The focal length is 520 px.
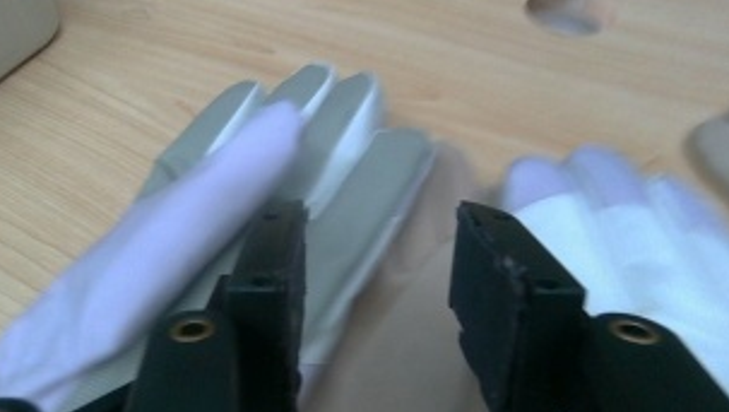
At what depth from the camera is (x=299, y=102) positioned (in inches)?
9.02

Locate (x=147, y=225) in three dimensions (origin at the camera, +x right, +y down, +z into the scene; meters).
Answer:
(-0.068, 0.006, 0.159)

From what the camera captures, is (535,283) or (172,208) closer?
(535,283)

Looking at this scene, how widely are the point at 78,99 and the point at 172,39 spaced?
0.217ft

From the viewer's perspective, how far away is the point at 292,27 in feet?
1.021

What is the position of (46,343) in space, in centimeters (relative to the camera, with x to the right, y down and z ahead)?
(-9.8, 4.2, 15.2)

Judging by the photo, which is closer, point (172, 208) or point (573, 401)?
point (573, 401)

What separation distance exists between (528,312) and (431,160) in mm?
149

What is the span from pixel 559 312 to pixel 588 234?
0.106 m

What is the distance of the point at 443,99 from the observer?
0.272m

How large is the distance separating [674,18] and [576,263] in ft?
0.731

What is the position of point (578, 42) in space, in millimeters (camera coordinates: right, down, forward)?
(118, -90, 300)

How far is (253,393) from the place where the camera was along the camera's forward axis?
0.077 m

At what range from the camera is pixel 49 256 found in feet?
0.701

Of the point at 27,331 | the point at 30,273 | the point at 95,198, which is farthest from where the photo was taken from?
the point at 95,198

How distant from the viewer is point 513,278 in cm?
8.0

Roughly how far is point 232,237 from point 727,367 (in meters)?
0.144

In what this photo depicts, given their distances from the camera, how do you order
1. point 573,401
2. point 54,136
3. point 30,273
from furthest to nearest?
point 54,136
point 30,273
point 573,401

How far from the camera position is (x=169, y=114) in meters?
0.267

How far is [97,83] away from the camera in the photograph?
0.283m

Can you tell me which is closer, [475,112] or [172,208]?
[172,208]

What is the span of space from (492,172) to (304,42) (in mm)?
136

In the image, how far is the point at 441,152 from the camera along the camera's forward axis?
23.5 centimetres
